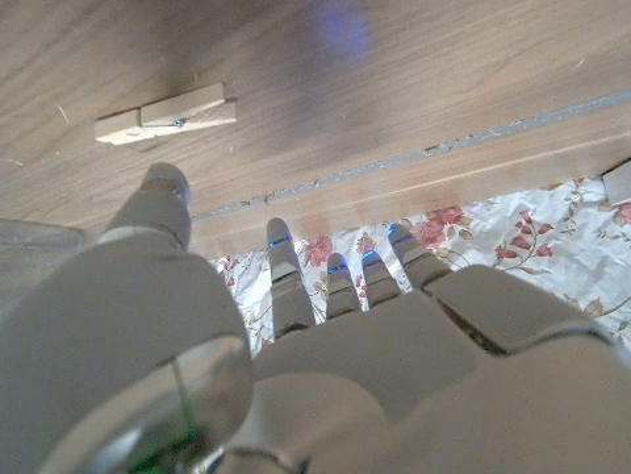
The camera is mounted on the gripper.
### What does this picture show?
A grey robotic hand reaches toward a clothespin lying on a wood-grain surface, with a floral-patterned covering beyond its fingers.

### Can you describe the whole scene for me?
A grey robotic hand with jointed fingers fills the lower part of the view, with small blue glints near some of its fingertips. Above the thumb, a clothespin lies on a brown wood-grain surface. Past the surface's edge there is a wrinkled white covering printed with reddish flowers.

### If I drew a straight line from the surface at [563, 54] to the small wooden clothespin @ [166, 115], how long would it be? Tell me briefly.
Approximately 220 mm.

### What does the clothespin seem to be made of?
Wood, with a metal spring

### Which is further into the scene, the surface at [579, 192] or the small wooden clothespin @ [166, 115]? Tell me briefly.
My answer is the surface at [579, 192].

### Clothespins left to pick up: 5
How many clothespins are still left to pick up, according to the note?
5 clothespins

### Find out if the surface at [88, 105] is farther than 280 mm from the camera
nope

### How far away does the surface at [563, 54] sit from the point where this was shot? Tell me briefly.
The camera is 159 mm from the surface at [563, 54].

